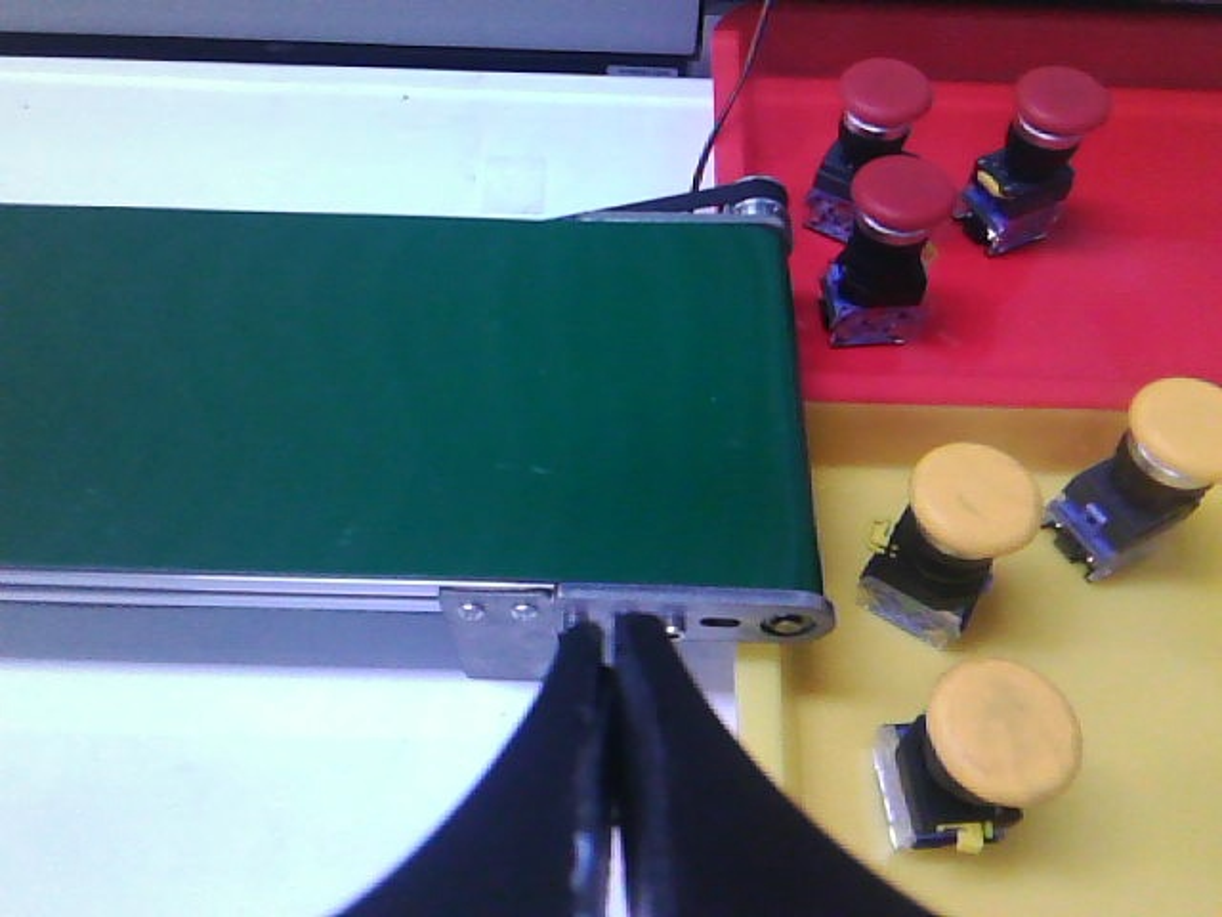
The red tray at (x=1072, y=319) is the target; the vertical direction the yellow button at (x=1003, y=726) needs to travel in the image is up.
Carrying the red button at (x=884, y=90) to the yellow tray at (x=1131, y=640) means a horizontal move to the right in the frame.
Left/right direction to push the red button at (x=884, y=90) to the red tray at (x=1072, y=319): right.
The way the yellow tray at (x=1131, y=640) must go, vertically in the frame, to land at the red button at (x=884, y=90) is up.
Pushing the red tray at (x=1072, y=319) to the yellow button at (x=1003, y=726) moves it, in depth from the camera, closer
